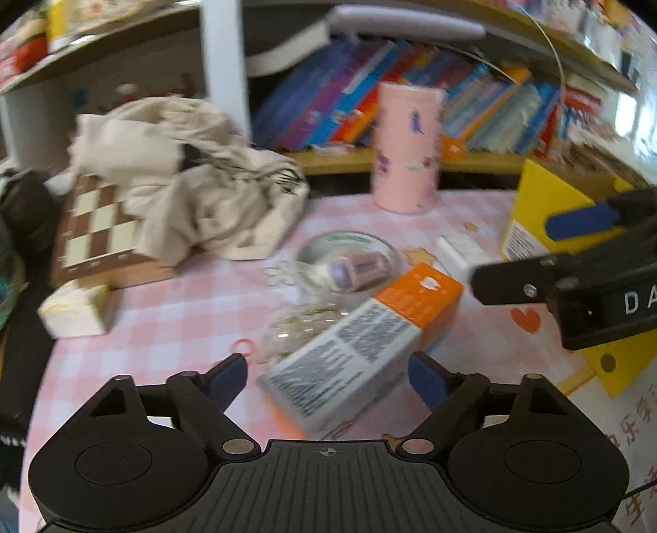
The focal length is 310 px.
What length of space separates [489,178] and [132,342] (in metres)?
0.593

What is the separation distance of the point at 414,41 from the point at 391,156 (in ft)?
0.800

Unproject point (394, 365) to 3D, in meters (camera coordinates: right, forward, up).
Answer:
(0.038, 0.171, -0.048)

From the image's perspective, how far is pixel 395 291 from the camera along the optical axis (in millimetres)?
199

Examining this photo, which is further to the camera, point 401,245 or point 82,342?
point 401,245

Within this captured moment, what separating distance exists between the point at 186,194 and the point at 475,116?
50.2 centimetres

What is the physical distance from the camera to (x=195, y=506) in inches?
1.56

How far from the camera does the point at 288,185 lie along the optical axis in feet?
1.147

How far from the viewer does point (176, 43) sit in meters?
0.423

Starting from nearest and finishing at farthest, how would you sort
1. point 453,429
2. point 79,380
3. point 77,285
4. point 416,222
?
1. point 453,429
2. point 79,380
3. point 77,285
4. point 416,222

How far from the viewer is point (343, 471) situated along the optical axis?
0.053 metres

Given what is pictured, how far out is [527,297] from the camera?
10.5cm

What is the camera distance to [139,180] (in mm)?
248

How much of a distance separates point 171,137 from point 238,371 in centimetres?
25.3

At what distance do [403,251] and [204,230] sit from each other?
21.2 cm

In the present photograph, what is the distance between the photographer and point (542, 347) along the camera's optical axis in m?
0.221

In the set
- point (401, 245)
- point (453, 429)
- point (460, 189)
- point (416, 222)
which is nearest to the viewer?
point (453, 429)

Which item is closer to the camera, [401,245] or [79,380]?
[79,380]

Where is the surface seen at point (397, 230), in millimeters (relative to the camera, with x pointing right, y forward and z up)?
(80, 356, 63)

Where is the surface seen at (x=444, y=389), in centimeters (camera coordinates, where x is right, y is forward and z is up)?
(4.2, 10.3, -3.9)

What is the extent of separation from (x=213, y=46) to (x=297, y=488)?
397 millimetres

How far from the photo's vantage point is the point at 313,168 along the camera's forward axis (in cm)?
41.3

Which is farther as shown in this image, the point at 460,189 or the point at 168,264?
the point at 460,189
